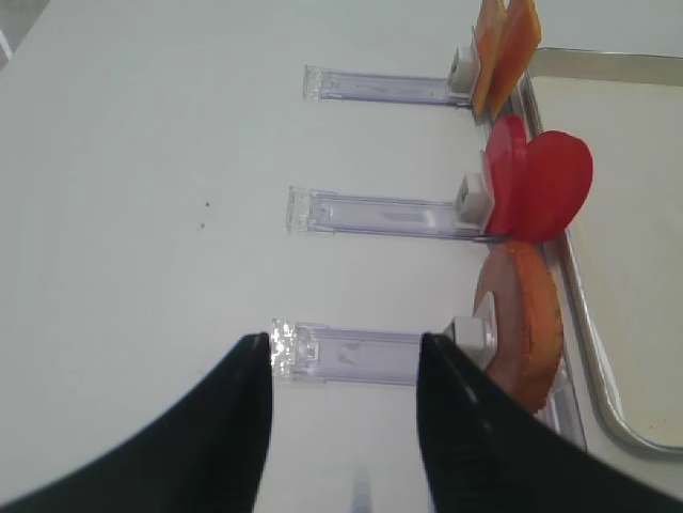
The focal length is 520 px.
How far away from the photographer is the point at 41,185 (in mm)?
385

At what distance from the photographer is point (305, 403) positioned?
298 millimetres

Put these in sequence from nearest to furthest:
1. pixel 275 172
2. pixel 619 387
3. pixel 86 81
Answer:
pixel 619 387 < pixel 275 172 < pixel 86 81

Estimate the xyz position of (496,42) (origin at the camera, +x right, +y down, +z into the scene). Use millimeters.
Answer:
(107, -132, 366)

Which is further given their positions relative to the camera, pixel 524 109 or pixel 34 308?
pixel 524 109

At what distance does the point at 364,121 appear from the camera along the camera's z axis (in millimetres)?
423

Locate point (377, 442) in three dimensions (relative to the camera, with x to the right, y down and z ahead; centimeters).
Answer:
(1.9, 11.4, 28.5)

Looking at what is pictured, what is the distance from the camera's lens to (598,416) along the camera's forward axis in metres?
0.28

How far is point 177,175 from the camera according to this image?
390mm

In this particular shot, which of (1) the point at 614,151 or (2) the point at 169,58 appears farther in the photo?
(2) the point at 169,58

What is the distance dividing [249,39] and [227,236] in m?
0.22

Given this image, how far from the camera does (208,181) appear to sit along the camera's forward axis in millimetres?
386

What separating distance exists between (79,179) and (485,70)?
310 mm

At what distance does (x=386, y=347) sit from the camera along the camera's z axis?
312 millimetres

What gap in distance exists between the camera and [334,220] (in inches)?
14.35

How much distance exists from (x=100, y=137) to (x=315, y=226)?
0.19 m

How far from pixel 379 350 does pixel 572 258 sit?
13.1cm

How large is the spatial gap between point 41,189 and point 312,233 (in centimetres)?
20.2

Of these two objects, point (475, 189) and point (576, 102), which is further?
point (576, 102)

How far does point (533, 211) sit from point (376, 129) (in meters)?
0.15

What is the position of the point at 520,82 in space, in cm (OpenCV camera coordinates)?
(14.3, -12.0, 42.3)

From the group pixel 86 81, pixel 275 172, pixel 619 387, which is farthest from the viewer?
pixel 86 81

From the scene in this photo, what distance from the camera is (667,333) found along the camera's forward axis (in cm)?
31.0
